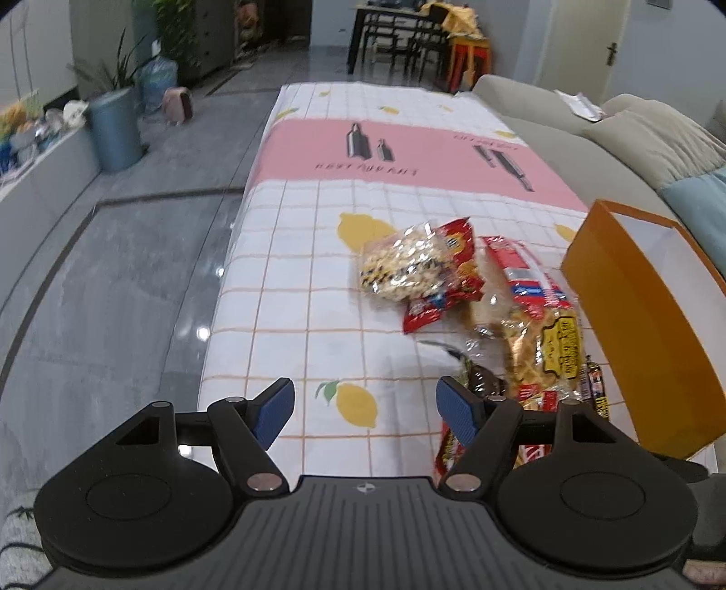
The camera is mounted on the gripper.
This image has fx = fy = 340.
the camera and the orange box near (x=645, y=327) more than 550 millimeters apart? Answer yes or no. No.
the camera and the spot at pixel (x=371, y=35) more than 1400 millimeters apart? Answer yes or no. Yes.
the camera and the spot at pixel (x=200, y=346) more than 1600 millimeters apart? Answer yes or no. No.
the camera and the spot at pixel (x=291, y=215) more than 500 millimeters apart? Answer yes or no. No.
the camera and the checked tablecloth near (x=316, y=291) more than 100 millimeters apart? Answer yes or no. Yes.
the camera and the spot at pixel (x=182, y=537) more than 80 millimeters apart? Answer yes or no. No.
